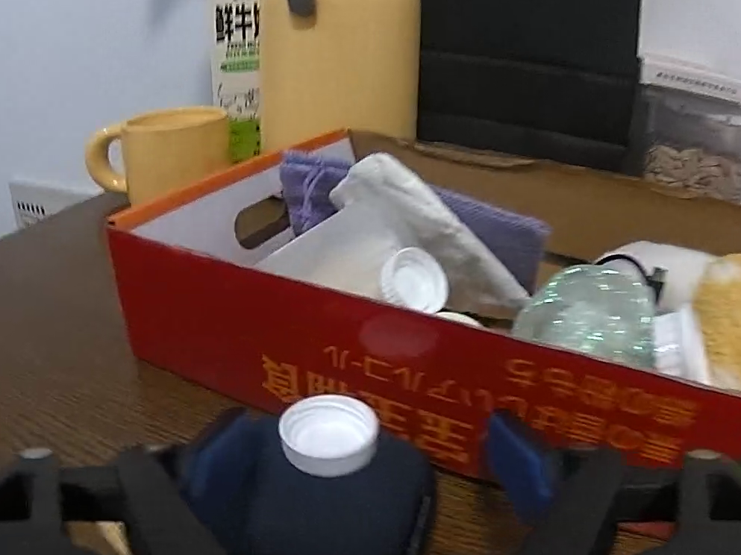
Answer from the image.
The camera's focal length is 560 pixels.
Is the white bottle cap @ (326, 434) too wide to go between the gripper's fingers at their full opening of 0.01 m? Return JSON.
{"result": true}
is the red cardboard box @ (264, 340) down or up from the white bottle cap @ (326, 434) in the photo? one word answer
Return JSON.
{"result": "up"}
